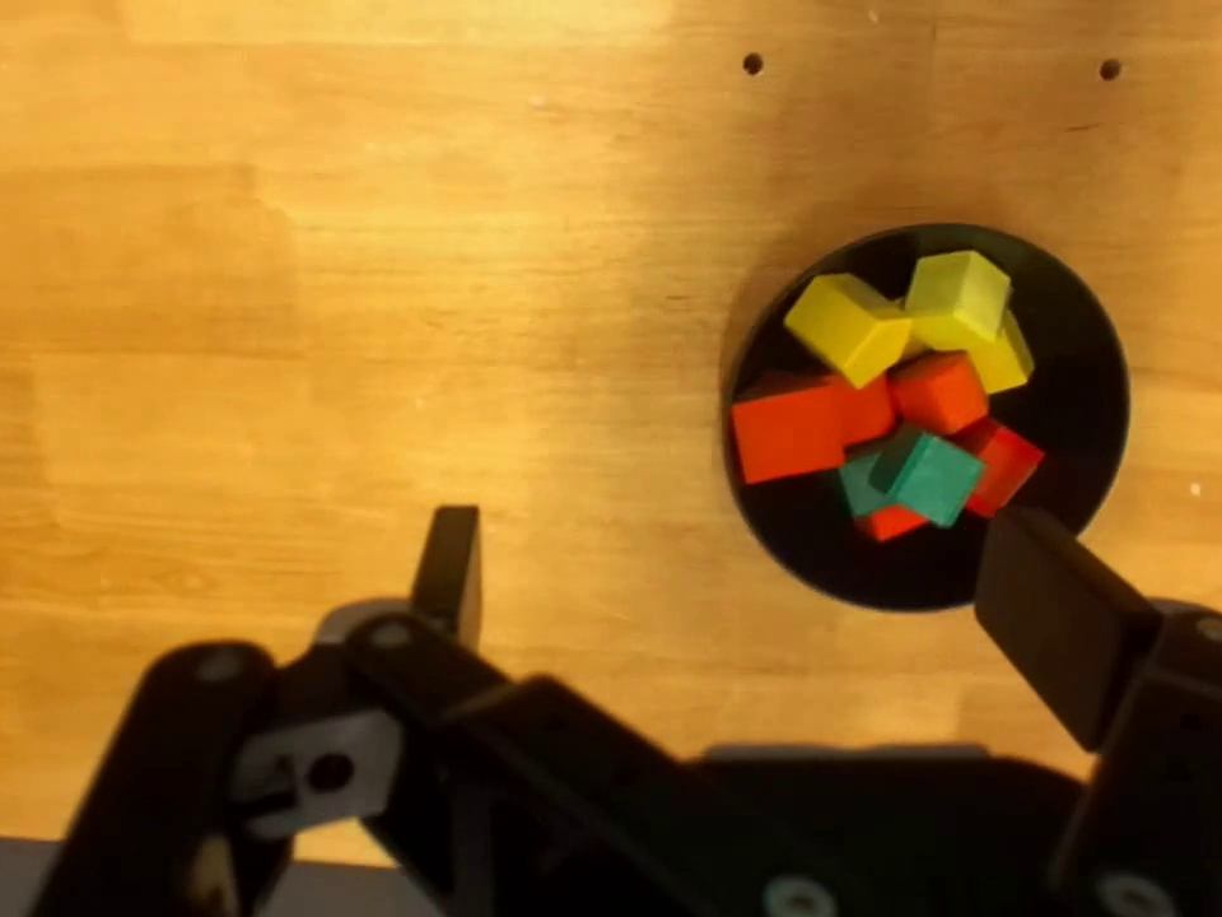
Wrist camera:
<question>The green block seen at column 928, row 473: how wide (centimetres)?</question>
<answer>4.1 centimetres.</answer>
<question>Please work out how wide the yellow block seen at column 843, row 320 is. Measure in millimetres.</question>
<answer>52 millimetres.</answer>
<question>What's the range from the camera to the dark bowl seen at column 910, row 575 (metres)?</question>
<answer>0.431 metres.</answer>
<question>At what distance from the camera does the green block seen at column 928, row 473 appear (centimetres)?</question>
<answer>40.8 centimetres.</answer>
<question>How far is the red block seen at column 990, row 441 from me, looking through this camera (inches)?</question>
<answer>16.5 inches.</answer>
